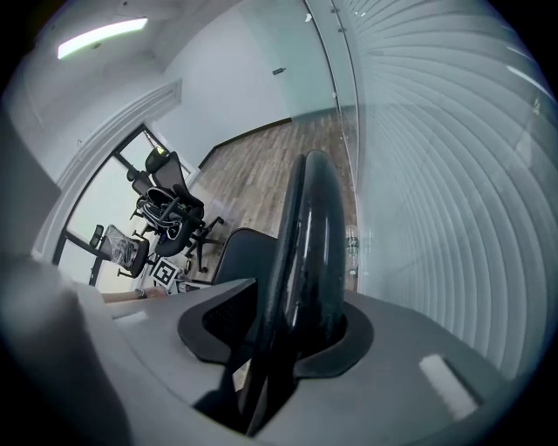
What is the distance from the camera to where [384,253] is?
0.415m

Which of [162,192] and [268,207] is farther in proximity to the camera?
[268,207]

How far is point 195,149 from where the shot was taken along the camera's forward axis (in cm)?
250.7

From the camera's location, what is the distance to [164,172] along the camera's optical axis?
931 millimetres

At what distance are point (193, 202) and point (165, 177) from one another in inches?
15.32

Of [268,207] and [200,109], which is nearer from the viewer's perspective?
[268,207]

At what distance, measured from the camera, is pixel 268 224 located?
117.7 centimetres

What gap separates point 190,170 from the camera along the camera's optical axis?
2.521m

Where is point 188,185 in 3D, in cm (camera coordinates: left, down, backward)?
(204.5, -74.3, -246.0)

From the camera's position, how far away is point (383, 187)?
40.6 centimetres

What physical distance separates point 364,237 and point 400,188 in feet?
1.779

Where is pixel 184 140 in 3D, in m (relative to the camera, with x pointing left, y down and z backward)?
(2.150, -1.721, -2.226)

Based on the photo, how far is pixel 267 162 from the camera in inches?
67.14

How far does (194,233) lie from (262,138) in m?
1.963

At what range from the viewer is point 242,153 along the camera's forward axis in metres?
2.146

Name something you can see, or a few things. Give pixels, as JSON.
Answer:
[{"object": "chair backrest", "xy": [240, 259]}]

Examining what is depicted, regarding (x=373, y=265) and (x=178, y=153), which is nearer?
(x=373, y=265)

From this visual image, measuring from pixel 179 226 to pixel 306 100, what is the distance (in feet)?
8.055
